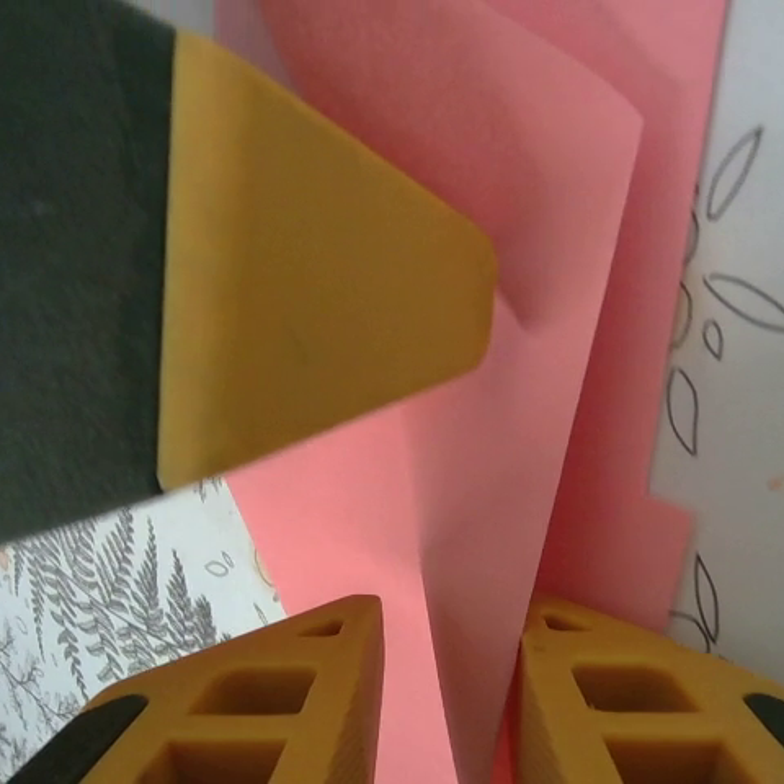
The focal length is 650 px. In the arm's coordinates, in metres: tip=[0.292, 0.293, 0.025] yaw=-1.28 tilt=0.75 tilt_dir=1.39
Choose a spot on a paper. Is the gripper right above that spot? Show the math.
Paper: at (435, 489)
Where the gripper would land: (443, 625)
Gap right in the picture ≈ -0.004 m
Gap up in the picture ≈ 0.019 m
Picture right, in the arm's axes = (cos(yaw), sin(yaw)) = (cos(-1.28), sin(-1.28)) = (0.287, -0.958)
Picture up, in the arm's axes = (-sin(yaw), cos(yaw)) = (0.958, 0.287)
Move = gap right · picture right + gap up · picture up = -0.004 · (0.287, -0.958) + 0.019 · (0.958, 0.287) = (0.017, 0.009) m
New position = tip + move = (0.292, 0.293) + (0.017, 0.009) = (0.309, 0.302) m
Length of the move = √(0.017² + 0.009²) = 0.019 m
Lined up (within 0.02 m)? 0.019 < 0.02, so yes
